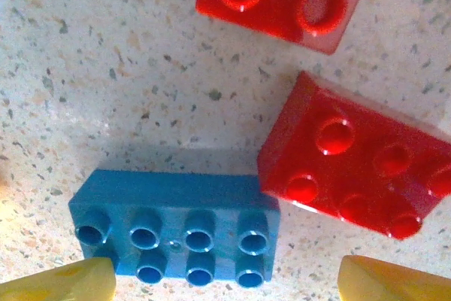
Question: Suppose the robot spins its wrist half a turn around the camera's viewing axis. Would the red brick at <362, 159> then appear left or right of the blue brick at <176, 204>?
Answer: left

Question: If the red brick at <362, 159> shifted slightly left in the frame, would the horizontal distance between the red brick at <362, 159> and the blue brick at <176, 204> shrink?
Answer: yes

